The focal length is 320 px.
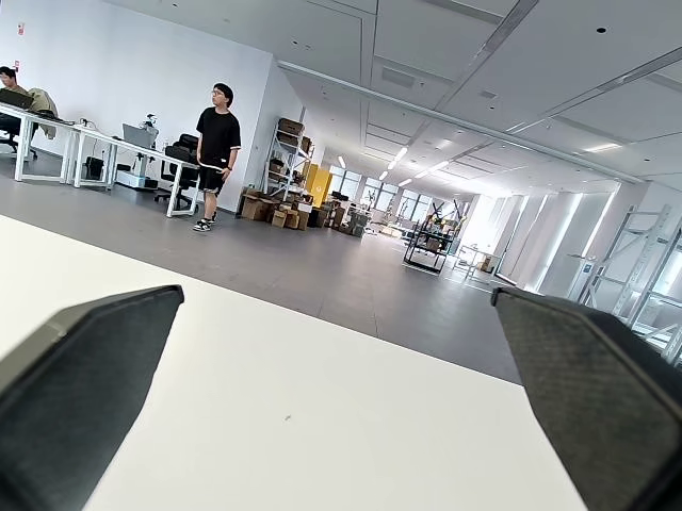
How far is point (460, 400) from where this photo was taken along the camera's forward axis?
0.366m

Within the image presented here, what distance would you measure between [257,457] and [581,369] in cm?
20.5

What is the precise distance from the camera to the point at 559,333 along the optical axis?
0.068 metres

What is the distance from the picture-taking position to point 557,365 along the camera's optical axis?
0.069m

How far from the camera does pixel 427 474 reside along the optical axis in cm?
24.3

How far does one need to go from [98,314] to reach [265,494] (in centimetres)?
17.3

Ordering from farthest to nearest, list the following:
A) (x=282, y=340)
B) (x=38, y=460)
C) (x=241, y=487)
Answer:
(x=282, y=340) > (x=241, y=487) > (x=38, y=460)

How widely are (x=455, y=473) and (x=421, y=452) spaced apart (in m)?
0.028

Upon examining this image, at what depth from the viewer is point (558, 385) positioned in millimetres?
69

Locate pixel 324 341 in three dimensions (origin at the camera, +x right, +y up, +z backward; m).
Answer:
(-0.020, -0.084, -0.403)

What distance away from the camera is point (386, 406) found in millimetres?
310

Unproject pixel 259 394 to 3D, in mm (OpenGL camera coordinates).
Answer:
(-67, -101, -270)

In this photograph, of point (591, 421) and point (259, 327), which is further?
point (259, 327)

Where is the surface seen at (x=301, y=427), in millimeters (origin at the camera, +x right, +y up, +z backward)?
(-30, -118, -248)

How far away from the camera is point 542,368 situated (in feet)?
0.245

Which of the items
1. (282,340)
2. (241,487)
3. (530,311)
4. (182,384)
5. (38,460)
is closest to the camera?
(38,460)

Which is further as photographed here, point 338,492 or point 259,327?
point 259,327

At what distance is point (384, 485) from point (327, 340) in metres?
0.203

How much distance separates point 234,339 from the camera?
13.49 inches

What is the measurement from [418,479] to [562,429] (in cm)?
20.2

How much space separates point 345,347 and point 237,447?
207 millimetres

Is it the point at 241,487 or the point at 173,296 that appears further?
the point at 241,487

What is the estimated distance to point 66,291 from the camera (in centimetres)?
32.8
